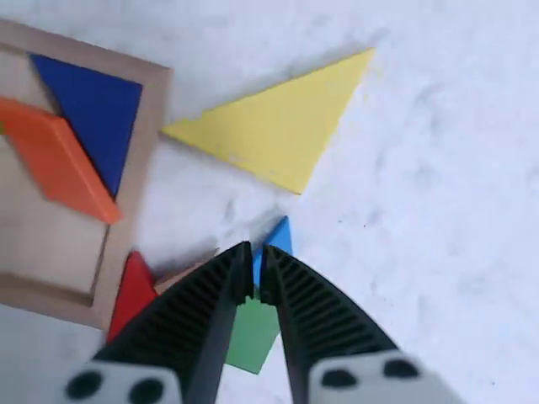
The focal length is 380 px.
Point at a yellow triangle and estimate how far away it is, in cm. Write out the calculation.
Position in the image: (269, 130)
Edge pixels: (267, 88), (305, 188)
Apparent span = √((305 − 267)² + (188 − 88)²) = 107 px
Actual span ≈ 4.7 cm
Distance = focal length × actual span / apparent span = 380 × 4.7 / 107 = 16.7 cm
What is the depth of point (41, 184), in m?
0.17
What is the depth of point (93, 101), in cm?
16.5
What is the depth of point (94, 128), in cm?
16.6
